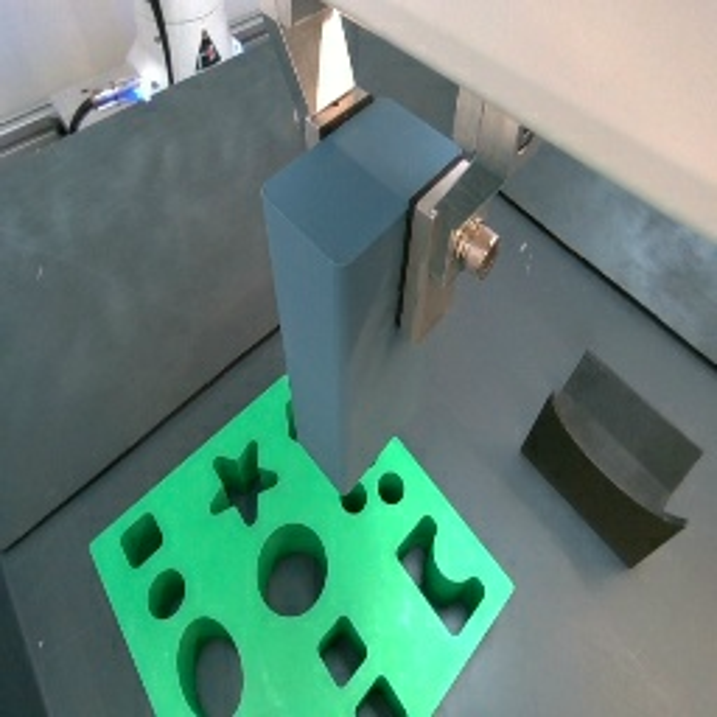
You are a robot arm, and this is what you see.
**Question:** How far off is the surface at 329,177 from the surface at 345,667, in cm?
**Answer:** It comes to 30.3 cm.

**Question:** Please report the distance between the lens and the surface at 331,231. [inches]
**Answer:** Looks like 4.3 in.

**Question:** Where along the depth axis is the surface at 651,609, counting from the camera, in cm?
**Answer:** Around 36.7 cm.

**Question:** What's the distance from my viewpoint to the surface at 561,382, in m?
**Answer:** 0.474 m, roughly.

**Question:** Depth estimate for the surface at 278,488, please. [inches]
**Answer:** Its depth is about 13.9 in.

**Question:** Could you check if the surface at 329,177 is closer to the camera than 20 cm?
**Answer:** Yes.

